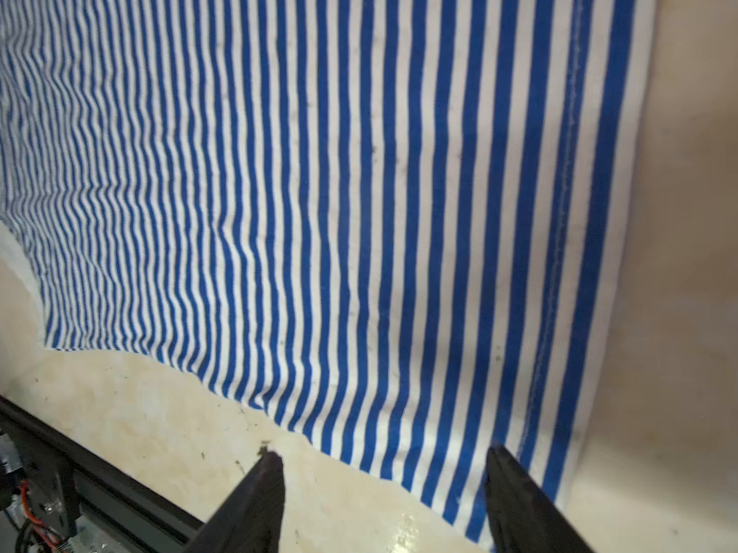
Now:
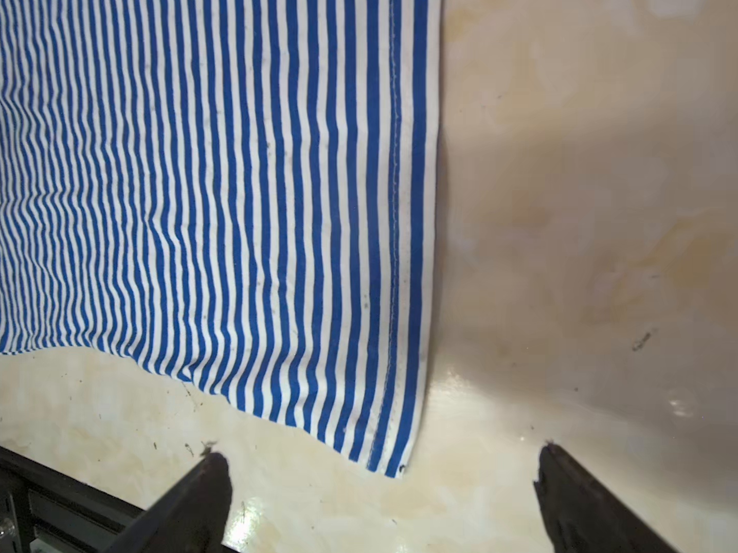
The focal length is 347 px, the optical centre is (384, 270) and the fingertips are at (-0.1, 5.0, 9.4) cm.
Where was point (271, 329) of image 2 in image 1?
[365, 367]
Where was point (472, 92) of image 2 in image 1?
[684, 95]
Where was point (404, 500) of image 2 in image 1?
out of view
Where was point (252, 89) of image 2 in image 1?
[357, 77]
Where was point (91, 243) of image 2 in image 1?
[149, 245]
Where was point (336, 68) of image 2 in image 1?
[481, 53]
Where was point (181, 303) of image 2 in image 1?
[253, 324]
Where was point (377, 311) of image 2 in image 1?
[514, 368]
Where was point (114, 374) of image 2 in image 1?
[161, 377]
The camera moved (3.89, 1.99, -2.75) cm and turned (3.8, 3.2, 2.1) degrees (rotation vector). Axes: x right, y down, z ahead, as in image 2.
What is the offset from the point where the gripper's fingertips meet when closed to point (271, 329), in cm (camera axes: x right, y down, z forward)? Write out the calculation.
Match in image 1: (365, 367)
Lens distortion: small
Corrected for the turn = (365, 367) rotated by (-3.8, -3.2, -2.1) degrees = (349, 394)
Shift in x = 349 - 271 = 78 px
Pixels from centre = 349 - 384 = -35 px
Depth = (focal length * move right - pixels from centre * move ahead) / shift = (347 * 3.89 - (-35) * (-2.75)) / 78 = (1349.83 - 96.25) / 78 = 1253.58 / 78 = 16.1 cm
Right of the camera: about -5.2 cm
Down from the camera: about 2.5 cm
Offset = (right, down, depth) - fingertips = (-5.2, 2.5, 16.1) - (-0.1, 5.0, 9.4) = (-5.1, -2.5, 6.7) cm
Between the fingers? no
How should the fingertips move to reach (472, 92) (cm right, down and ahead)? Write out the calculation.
Match in image 1: (684, 95)
Lens distortion: small
Corrected for the turn = (684, 95) rotated by (-3.8, -3.2, -2.1) degrees = (638, 120)
Shift in x = 638 - 472 = 166 px
Pixels from centre = 638 - 384 = 254 px
Depth = (focal length * move right - pixels from centre * move ahead) / shift = (347 * 3.89 - 254 * (-2.75)) / 166 = (1349.83 - (-698.5)) / 166 = 2048.33 / 166 = 12.3 cm
Right of the camera: about 3.1 cm
Down from the camera: about -5.9 cm
Offset = (right, down, depth) - fingertips = (3.1, -5.9, 12.3) - (-0.1, 5.0, 9.4) = (3.2, -10.9, 2.9) cm
Between the fingers? no
